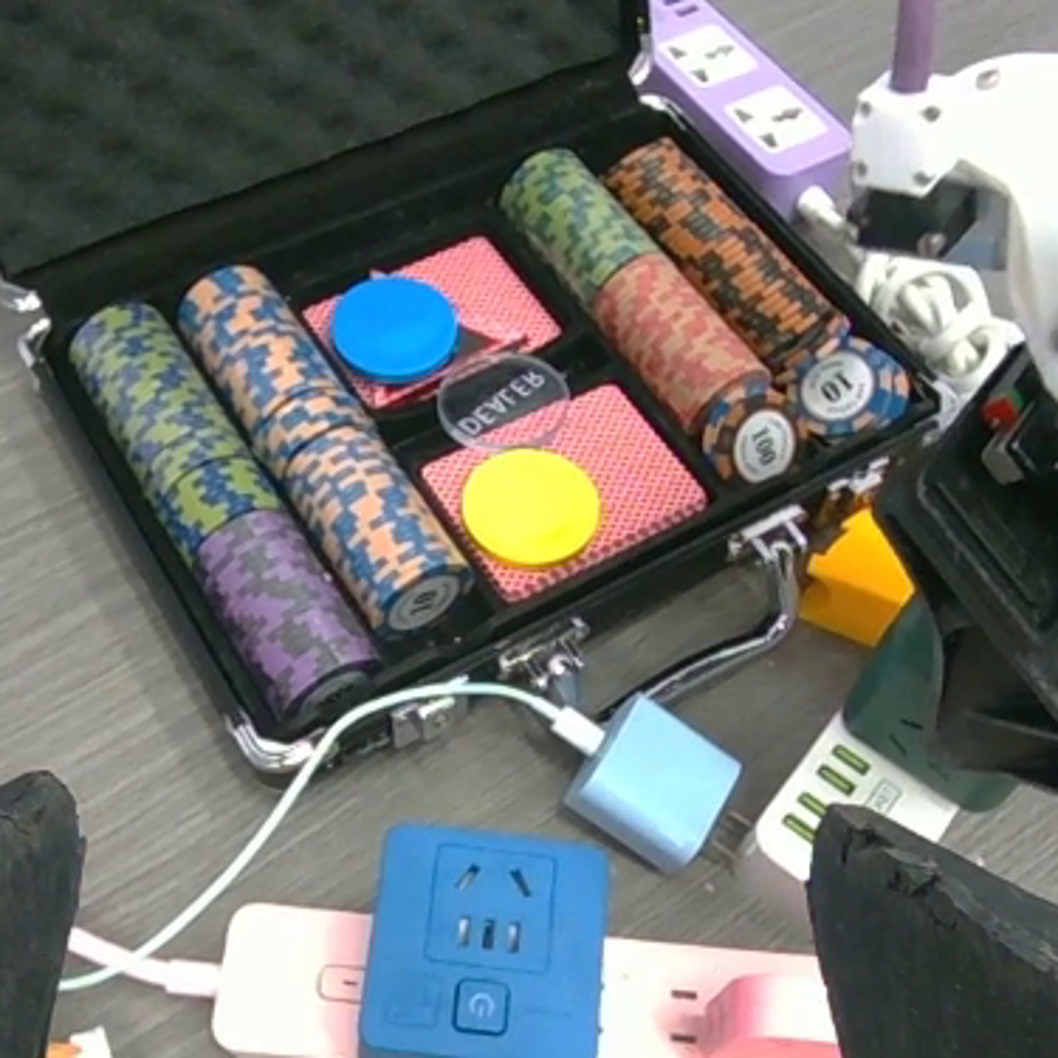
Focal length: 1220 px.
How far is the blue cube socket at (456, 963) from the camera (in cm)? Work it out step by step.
Actual span ≈ 5.8 cm
Opposite edges: (368, 955), (601, 978)
Span in the image = √((601 - 368)² + (978 - 955)²) = 234 px
Distance = focal length × actual span / span in the image = 1220 × 5.8 / 234 = 30.2 cm
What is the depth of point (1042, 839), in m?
0.423
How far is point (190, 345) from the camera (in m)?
0.466
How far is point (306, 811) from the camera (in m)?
0.411
